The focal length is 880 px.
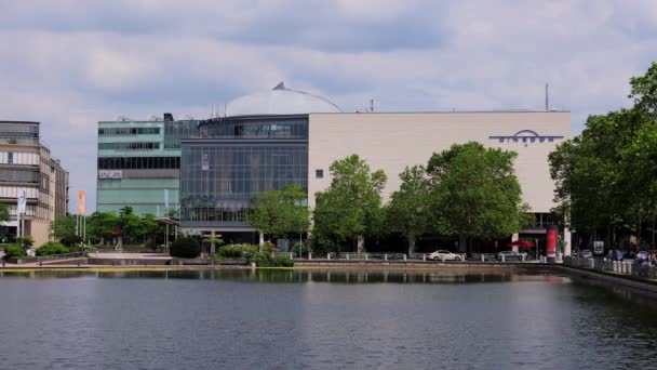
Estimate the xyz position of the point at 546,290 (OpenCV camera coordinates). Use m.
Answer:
(16.56, 8.01, 66.75)

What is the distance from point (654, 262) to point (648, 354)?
47.5m

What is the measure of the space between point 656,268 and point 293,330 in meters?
41.0

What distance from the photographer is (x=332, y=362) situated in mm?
30500

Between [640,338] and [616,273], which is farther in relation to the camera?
[616,273]

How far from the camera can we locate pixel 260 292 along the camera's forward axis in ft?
199

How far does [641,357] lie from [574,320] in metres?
12.3

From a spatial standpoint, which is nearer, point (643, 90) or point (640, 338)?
point (640, 338)

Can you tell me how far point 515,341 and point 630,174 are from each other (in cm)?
3386

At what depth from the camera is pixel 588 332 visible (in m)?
38.7

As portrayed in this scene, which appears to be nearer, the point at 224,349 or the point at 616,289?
the point at 224,349

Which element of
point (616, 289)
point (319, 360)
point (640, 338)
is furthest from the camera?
point (616, 289)

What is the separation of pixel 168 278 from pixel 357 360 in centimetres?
4963

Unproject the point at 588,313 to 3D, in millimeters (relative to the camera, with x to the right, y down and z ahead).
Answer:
(14004, 6900, 47281)

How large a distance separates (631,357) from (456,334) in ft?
27.5

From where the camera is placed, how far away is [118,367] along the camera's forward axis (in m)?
29.2

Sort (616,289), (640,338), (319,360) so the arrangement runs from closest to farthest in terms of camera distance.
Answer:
(319,360) < (640,338) < (616,289)

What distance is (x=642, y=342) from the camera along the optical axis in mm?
35250

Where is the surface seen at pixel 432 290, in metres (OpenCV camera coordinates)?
(7.84, 7.92, 66.00)

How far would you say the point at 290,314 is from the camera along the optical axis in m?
45.9

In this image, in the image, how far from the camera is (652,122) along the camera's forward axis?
69750 millimetres

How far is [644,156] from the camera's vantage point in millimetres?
59562

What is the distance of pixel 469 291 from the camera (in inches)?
2557
